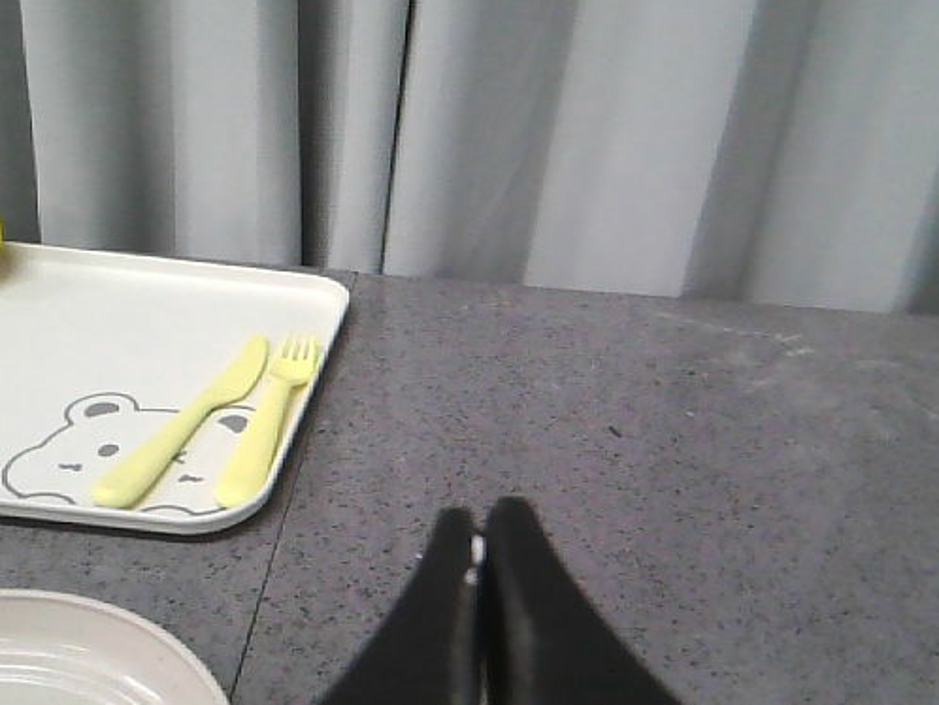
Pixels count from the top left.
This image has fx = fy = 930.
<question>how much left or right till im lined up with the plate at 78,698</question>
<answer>14.5 cm to the left</answer>
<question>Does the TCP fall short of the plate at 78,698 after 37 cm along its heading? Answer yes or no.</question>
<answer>No</answer>
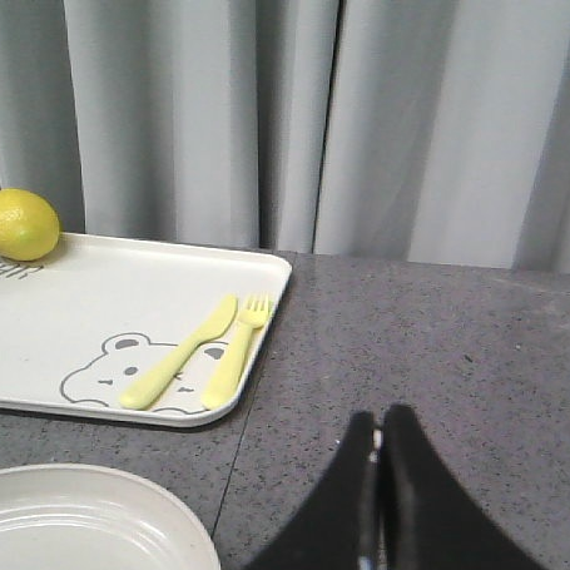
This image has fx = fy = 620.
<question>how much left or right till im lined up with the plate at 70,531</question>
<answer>16.6 cm to the left</answer>
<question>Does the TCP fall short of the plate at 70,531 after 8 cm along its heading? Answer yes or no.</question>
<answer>Yes</answer>
